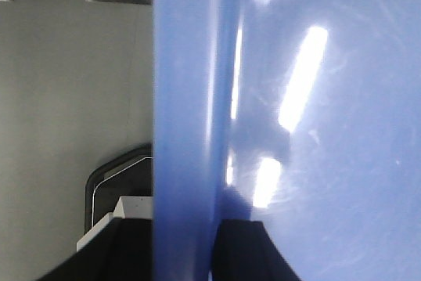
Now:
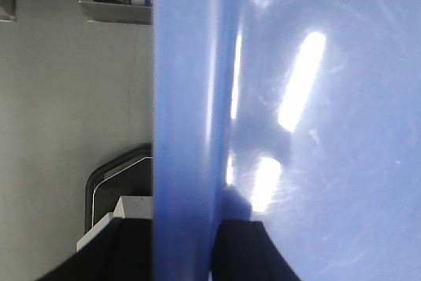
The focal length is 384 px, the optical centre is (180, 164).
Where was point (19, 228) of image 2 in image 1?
[17, 228]
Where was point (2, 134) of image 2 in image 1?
[0, 133]
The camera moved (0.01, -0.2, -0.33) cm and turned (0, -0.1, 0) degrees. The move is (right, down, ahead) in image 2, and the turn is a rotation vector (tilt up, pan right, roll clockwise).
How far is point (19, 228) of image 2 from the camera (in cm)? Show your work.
Same point in image 1: (17, 228)
Lens distortion: small
With the camera's turn undone = (17, 228) rotated by (0, 0.1, 0) degrees = (18, 228)
Parallax in x = 18 - 19 = -1 px, too small to triangulate
Depth ≈ 92.8 cm
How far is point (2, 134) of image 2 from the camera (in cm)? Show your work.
Same point in image 1: (0, 133)
Lens distortion: small
With the camera's turn undone = (0, 133) rotated by (0, 0.1, 0) degrees = (1, 133)
Parallax in x = 1 - 2 = -1 px, too small to triangulate
Depth ≈ 89.6 cm
